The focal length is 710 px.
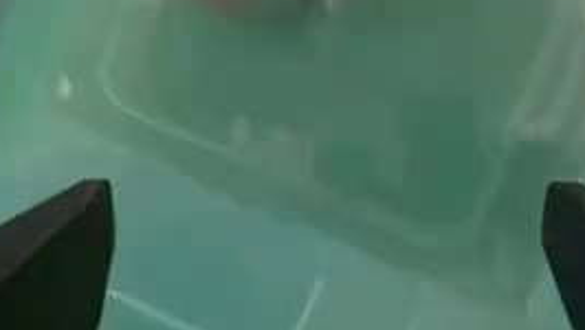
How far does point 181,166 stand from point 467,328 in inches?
4.76

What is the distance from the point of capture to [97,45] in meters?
0.28

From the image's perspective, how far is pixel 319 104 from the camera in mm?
268

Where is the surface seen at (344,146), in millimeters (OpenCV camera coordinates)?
(19, -7, 267)

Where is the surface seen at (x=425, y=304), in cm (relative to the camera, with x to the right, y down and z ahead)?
(4.7, 4.9, 26.4)

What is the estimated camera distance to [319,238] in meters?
0.27

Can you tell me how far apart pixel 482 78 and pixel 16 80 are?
18.7 cm

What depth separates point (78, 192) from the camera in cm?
10.1

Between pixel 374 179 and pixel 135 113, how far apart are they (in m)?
0.10

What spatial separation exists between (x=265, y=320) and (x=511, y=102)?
121mm

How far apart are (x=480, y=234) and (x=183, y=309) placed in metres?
0.12

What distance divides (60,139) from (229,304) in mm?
95

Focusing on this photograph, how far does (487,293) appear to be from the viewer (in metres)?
0.26

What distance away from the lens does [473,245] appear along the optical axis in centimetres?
26.0

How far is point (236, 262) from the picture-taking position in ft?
0.91

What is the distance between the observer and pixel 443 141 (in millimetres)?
260

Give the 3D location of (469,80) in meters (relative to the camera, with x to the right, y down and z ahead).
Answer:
(0.064, -0.031, 0.258)

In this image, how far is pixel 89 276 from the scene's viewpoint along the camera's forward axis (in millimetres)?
95
